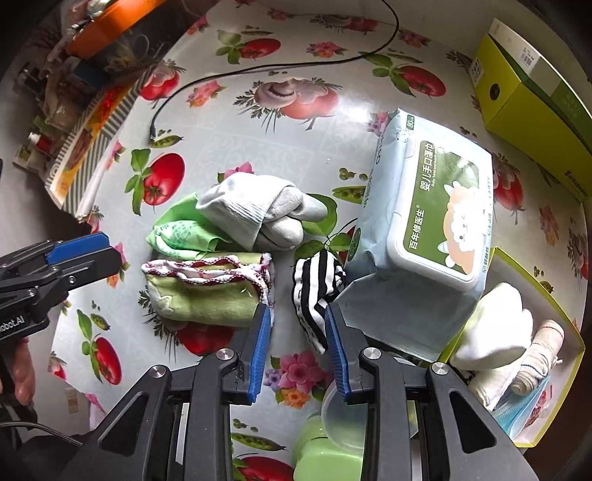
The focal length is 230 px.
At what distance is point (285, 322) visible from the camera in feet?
0.59

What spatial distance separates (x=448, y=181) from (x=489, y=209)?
0.04 meters

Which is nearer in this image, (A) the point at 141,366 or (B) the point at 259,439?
(B) the point at 259,439

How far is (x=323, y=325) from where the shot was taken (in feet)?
0.43

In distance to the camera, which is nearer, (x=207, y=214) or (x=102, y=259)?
(x=102, y=259)

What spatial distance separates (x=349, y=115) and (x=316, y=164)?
0.07m

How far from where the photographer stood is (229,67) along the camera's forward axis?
24.3 centimetres

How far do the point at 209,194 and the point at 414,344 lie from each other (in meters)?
0.20

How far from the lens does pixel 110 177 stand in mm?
240

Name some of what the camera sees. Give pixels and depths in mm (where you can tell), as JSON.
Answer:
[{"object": "open box", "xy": [538, 303]}, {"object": "wipes pack", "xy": [426, 237], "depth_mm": 109}, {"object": "desk", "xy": [259, 148], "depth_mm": 208}, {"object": "striped sock", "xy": [315, 292], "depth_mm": 131}]

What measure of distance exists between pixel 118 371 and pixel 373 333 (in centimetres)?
30.2

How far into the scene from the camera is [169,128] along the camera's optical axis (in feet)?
0.77

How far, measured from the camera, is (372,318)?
14.0 centimetres

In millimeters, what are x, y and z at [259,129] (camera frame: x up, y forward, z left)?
(128, 213, 38)

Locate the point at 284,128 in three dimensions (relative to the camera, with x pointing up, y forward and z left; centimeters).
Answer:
(12.5, 20.9, 1.1)

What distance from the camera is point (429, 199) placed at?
0.11 metres

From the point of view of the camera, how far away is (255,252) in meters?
0.17

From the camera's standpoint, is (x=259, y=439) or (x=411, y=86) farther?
(x=411, y=86)
